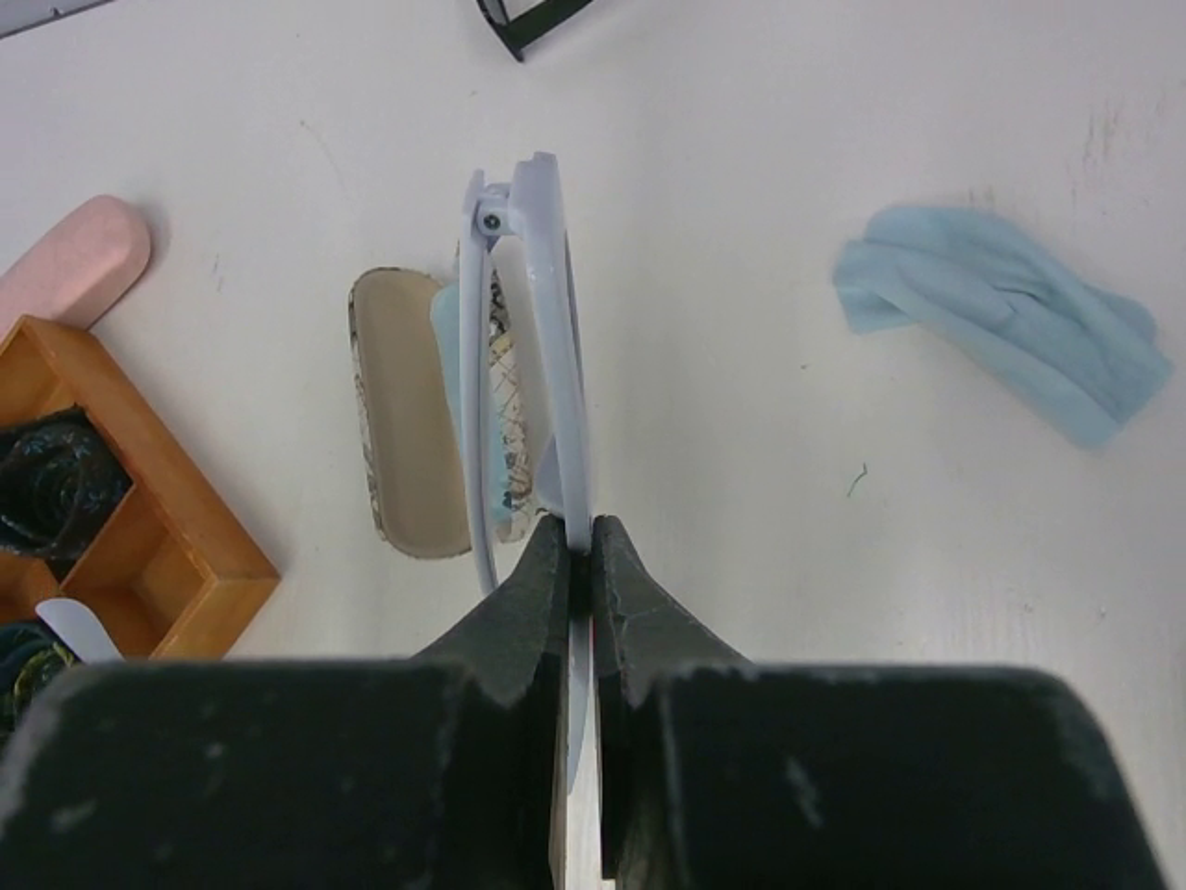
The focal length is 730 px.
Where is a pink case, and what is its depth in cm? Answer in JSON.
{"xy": [71, 277], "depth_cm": 49.4}
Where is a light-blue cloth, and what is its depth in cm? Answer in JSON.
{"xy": [1068, 343], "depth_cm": 29.6}
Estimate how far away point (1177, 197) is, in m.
0.297
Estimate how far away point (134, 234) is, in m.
0.491
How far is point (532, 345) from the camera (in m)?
0.393
